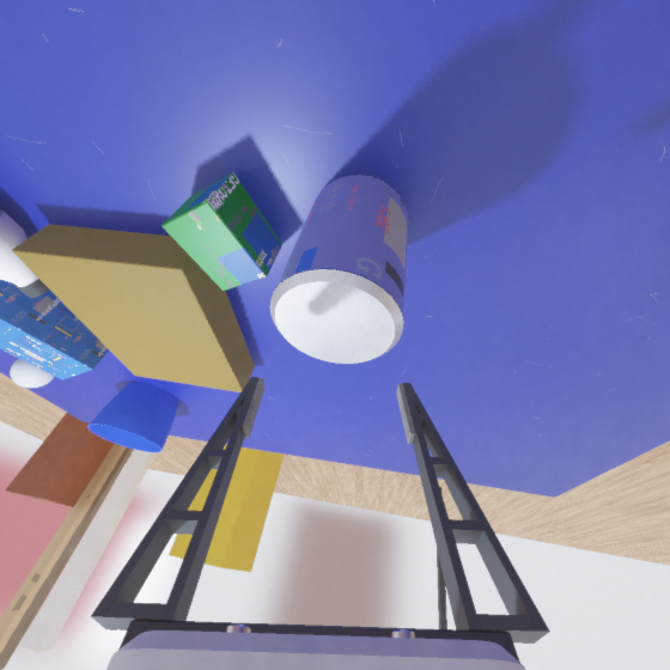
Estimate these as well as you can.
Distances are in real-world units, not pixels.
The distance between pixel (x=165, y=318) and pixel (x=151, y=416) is 31.2 centimetres.
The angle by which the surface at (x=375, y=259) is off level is 90 deg.
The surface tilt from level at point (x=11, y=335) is 0 deg.
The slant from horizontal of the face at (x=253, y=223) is 90 deg.
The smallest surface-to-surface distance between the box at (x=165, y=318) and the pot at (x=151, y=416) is 13.0 centimetres.
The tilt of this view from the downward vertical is 51 deg.
